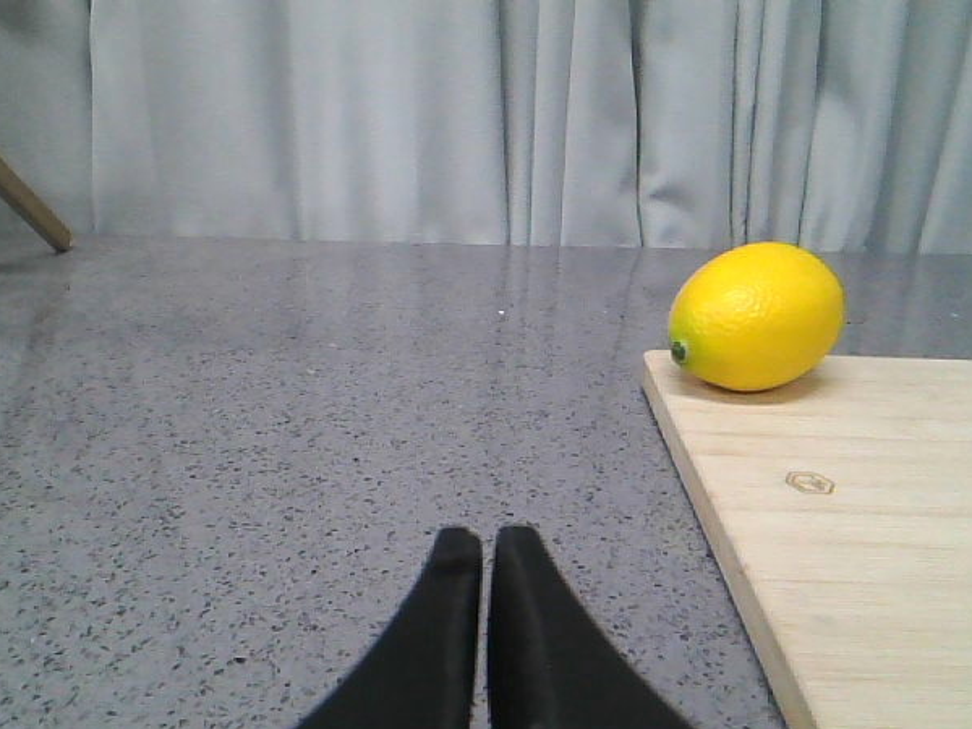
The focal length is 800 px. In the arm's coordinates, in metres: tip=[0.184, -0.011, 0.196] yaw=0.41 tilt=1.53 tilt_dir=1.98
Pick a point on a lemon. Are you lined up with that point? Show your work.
Lemon: at (755, 316)
Spot straight below the gripper: below the image
Offset right in the image ≈ 0.122 m
Offset up in the image ≈ 0.230 m
Image right, in the arm's axes = (cos(yaw), sin(yaw)) = (cos(0.41), sin(0.41)) = (0.917, 0.399)
Image up, in the arm's axes = (-sin(yaw), cos(yaw)) = (-0.399, 0.917)
Move = offset right × image right + offset up × image up = 0.122 × (0.917, 0.399) + 0.230 × (-0.399, 0.917) = (0.020, 0.260) m
Goal = tip + move = (0.184, -0.011) + (0.020, 0.260) = (0.204, 0.249) m
Length of the move = √(0.020² + 0.260²) = 0.261 m
Lined up (within 0.02 m)? 0.261 ≥ 0.02, so no
